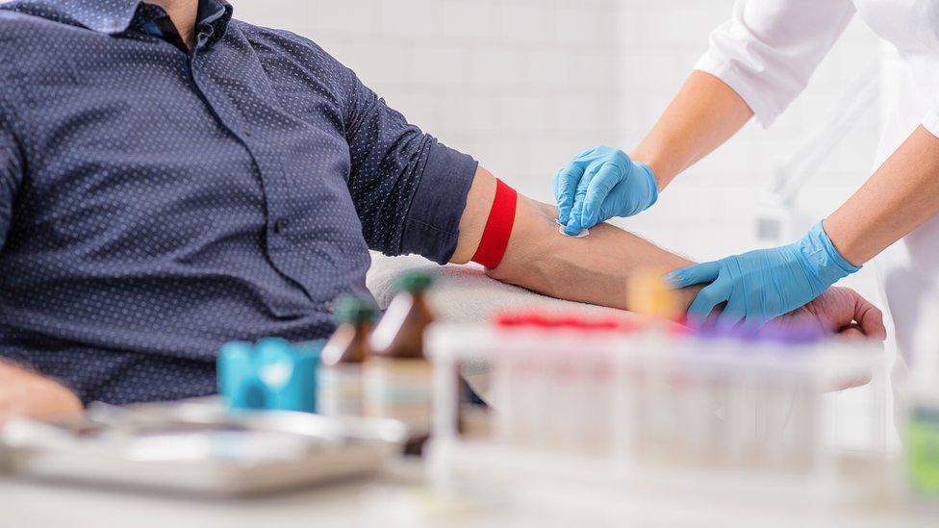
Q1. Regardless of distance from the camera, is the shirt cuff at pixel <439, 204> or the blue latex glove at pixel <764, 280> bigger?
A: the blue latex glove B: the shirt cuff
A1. A

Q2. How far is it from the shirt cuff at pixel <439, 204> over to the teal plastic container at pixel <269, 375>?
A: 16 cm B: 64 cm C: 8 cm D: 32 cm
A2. B

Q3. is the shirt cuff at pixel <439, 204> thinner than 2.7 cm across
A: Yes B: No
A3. B

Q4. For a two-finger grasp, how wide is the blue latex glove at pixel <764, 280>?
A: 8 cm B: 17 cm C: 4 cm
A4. A

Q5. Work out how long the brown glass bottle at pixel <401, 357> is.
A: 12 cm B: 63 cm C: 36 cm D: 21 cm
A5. A

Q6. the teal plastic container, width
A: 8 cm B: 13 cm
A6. A

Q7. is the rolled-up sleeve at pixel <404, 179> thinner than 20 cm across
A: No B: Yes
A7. B

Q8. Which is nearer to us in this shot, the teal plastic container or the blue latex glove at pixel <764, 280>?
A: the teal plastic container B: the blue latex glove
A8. A

